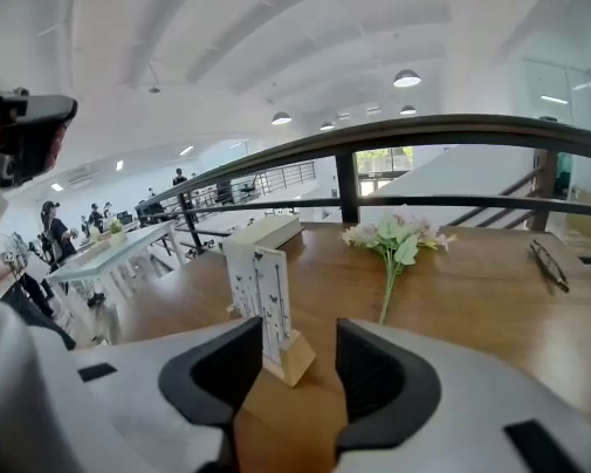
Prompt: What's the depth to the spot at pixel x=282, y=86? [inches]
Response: 165.4 in

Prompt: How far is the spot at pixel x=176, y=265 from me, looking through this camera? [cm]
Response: 213.8 cm

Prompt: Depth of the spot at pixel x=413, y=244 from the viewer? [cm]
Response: 27.3 cm

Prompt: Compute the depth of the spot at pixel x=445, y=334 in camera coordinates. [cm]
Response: 15.7 cm

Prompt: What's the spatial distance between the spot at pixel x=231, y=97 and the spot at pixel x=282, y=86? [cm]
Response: 155.9 cm

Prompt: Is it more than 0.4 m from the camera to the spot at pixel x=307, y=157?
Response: yes

